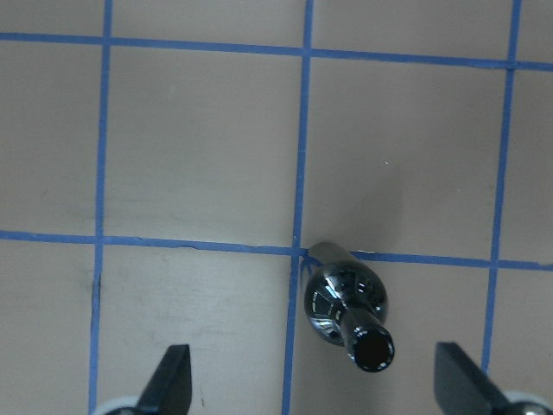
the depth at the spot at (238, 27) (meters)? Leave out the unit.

0.480

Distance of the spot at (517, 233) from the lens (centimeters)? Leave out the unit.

48.5

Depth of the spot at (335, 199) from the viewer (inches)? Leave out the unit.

19.2

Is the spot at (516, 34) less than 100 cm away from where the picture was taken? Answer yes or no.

yes

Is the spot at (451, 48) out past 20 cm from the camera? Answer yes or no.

yes

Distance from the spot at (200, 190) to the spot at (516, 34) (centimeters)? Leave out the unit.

42.4

